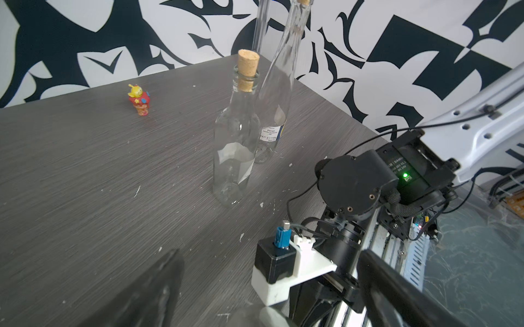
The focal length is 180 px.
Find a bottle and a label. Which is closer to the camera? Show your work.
Bottle: pixel (237, 124), depth ≈ 23.3 cm
Label: pixel (270, 134), depth ≈ 37.9 cm
Depths: 23.3 < 37.9
Answer: bottle
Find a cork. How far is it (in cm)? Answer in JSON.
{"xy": [248, 57], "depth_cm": 18.7}
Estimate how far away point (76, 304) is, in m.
0.242
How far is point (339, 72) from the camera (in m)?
0.719
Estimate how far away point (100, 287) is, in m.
0.257
